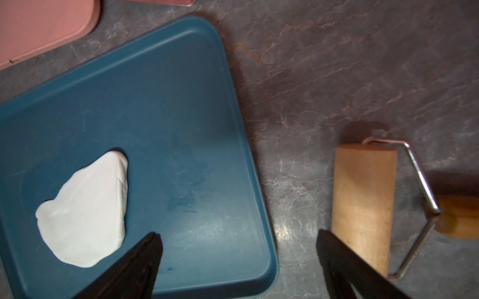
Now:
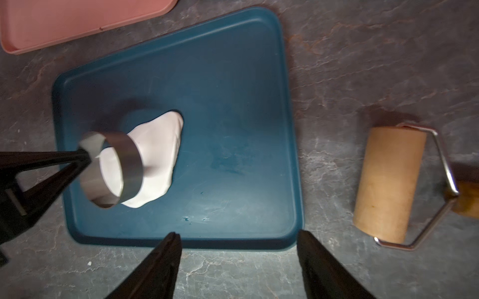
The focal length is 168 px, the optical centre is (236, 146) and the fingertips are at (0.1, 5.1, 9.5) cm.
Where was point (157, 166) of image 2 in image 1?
[104, 217]
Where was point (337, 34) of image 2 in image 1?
[287, 38]
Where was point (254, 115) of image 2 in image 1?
[207, 143]
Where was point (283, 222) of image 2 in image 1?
[257, 260]
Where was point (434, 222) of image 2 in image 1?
[418, 245]
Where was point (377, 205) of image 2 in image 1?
[353, 240]
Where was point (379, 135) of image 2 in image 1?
[345, 158]
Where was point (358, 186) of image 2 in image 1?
[332, 213]
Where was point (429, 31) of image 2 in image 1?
[386, 24]
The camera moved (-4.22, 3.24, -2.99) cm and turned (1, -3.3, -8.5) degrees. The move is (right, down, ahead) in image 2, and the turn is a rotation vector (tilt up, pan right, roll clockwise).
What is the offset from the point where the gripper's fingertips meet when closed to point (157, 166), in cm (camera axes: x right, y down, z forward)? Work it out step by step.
In image 1: (104, 217)
Lens distortion: small
Corrected for the turn = (104, 217) rotated by (-1, 3.3, 8.5) degrees = (109, 198)
Parallax in x = 109 − 157 = -48 px
Pixels from centre = 109 − 236 = -127 px
Depth = (focal length × move right − pixels from centre × move ahead) / parallax = (168 × (-4.22) − (-127) × (-2.99)) / (-48) = (-708.96 − 379.73) / (-48) = -1088.69 / (-48) = 22.7 cm
Right of the camera ≈ -10.7 cm
Down from the camera ≈ 2.5 cm
Offset = (right, down, depth) − fingertips = (-10.7, 2.5, 22.7) − (0.1, 5.1, 9.5) = (-10.8, -2.6, 13.2) cm
Between the fingers? no
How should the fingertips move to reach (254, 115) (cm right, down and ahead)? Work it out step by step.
In image 1: (207, 143)
Lens distortion: small
Corrected for the turn = (207, 143) rotated by (-1, 3.3, 8.5) degrees = (217, 142)
Parallax in x = 217 − 254 = -37 px
Pixels from centre = 217 − 236 = -19 px
Depth = (focal length × move right − pixels from centre × move ahead) / parallax = (168 × (-4.22) − (-19) × (-2.99)) / (-37) = (-708.96 − 56.81) / (-37) = -765.77 / (-37) = 20.7 cm
Right of the camera ≈ 2.3 cm
Down from the camera ≈ -3.5 cm
Offset = (right, down, depth) − fingertips = (2.3, -3.5, 20.7) − (0.1, 5.1, 9.5) = (2.2, -8.6, 11.2) cm
Between the fingers? no
